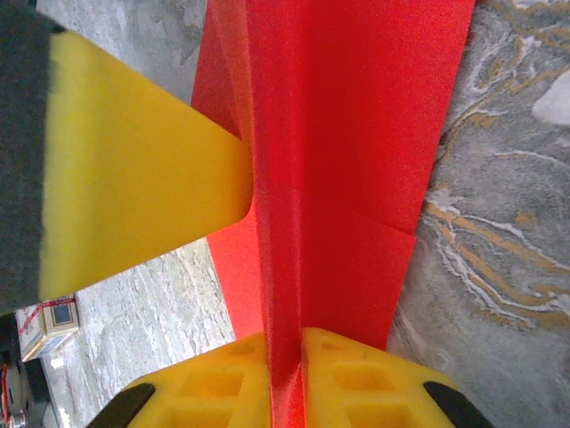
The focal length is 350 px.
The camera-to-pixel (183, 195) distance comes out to 6.4 centimetres.
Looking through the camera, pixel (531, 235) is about 6.4 centimetres away.
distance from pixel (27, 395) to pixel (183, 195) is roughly 30.3 centimetres
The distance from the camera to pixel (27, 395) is 26.4 centimetres.
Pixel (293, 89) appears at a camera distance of 8.8 centimetres.
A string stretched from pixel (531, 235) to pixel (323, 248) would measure 4.4 centimetres.
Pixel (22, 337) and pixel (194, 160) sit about 24.7 centimetres from each other.
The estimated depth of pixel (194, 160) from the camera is 6.7 centimetres.
